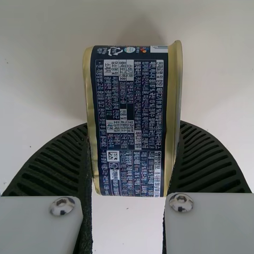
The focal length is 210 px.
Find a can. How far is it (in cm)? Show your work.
Position in the image: (131, 112)
Edges: (131, 45), (139, 196)
Size in pixels = √((139 − 131)² + (196 − 45)²) = 151 px
Physical size ≈ 8.0 cm
Distance = focal length × physical size / size in pixels = 210 × 8.0 / 151 = 11.1 cm
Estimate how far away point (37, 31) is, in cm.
15.1
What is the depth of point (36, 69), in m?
0.160
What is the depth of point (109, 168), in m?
0.112
